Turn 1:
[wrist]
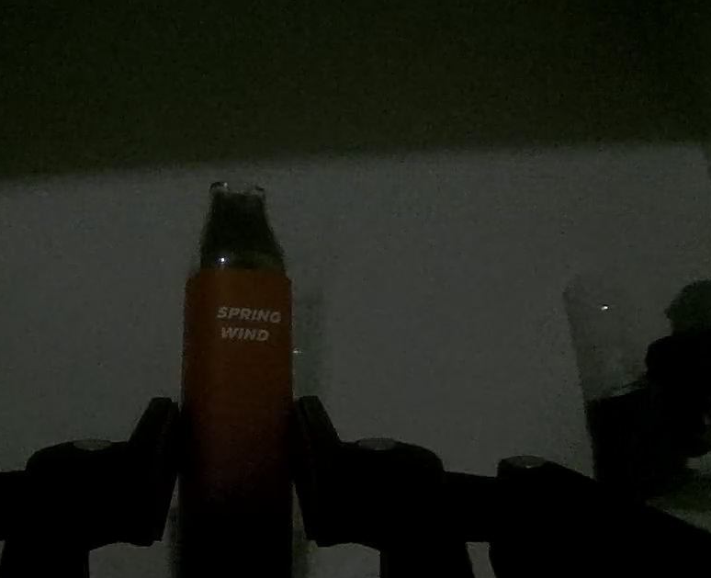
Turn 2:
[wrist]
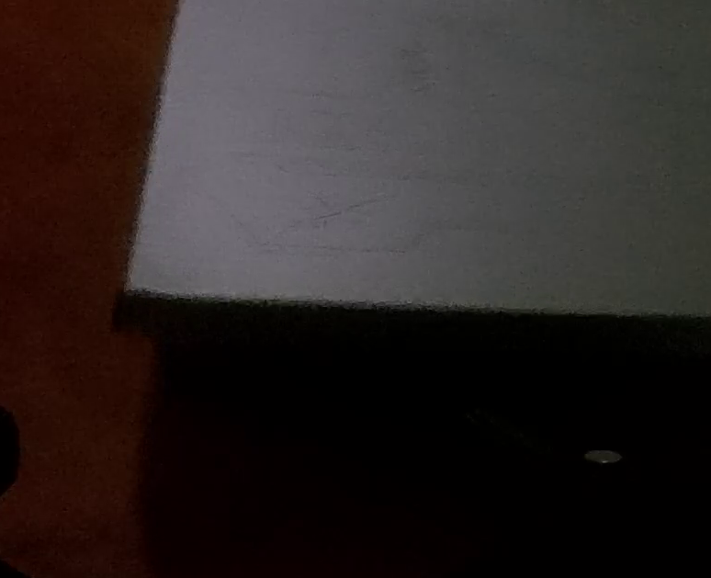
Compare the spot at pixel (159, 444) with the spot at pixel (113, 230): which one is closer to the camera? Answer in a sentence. The spot at pixel (159, 444) sits closer.
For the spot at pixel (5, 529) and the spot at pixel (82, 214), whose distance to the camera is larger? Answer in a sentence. That's the spot at pixel (82, 214).
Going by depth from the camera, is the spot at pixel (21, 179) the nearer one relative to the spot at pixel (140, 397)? Nope
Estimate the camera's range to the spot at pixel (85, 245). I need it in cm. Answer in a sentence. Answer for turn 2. Its depth is about 34.2cm.
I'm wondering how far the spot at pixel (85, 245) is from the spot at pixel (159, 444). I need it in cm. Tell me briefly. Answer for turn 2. roughly 11.7cm
